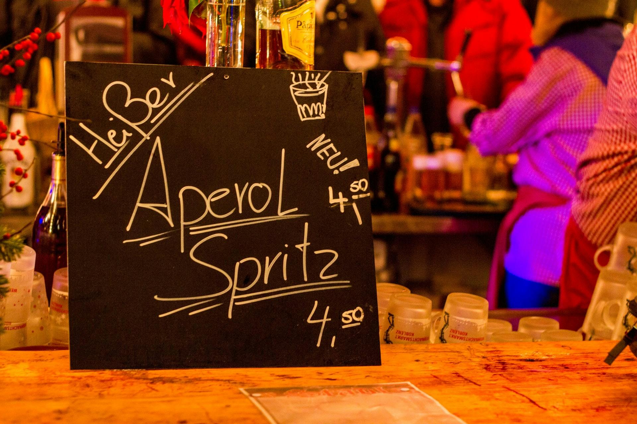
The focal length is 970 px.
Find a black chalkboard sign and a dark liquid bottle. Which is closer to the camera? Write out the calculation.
Black chalkboard sign: at (218, 217), depth ≈ 117.2 cm
Dark liquid bottle: at (52, 220), depth ≈ 134.8 cm
Comparison: 117.2 < 134.8
Answer: black chalkboard sign
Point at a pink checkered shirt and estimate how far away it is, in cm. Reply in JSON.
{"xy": [542, 152], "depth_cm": 226.4}
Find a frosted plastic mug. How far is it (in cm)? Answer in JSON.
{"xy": [60, 307], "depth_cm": 125.0}
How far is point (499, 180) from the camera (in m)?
2.98
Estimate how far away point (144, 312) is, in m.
1.15
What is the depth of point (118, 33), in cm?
277.4
